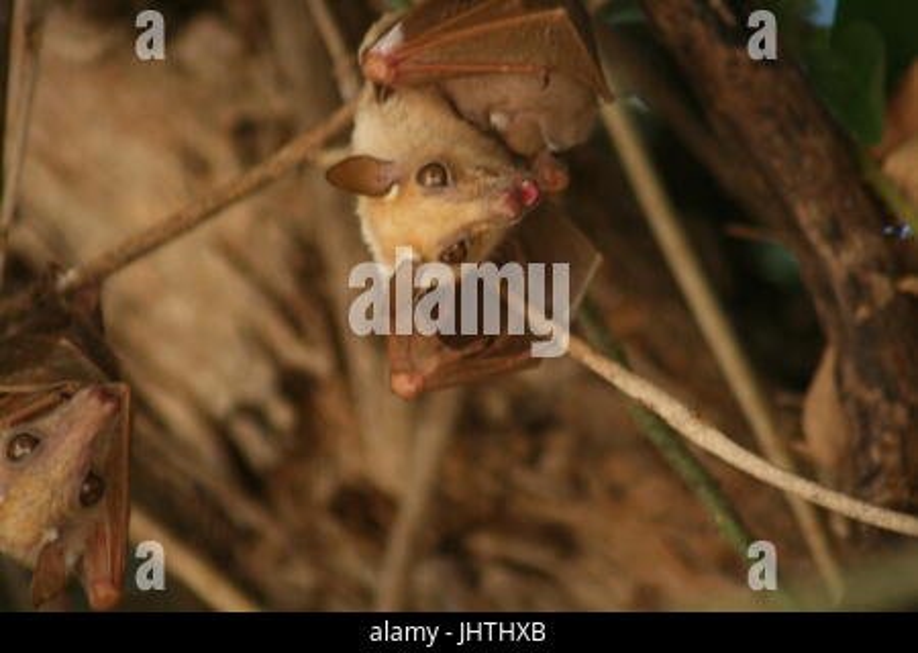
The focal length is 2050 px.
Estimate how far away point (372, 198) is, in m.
0.534
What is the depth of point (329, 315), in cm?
83.6
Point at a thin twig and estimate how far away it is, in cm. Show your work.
Position in the image: (712, 323)
Edges: (610, 107), (839, 592)
Apparent size = √((839 − 610)² + (592 − 107)²) = 536 px
True size ≈ 17.0 cm
Distance = focal length × true size / apparent size = 2050 × 17.0 / 536 = 65.0 cm
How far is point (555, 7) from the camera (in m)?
0.534
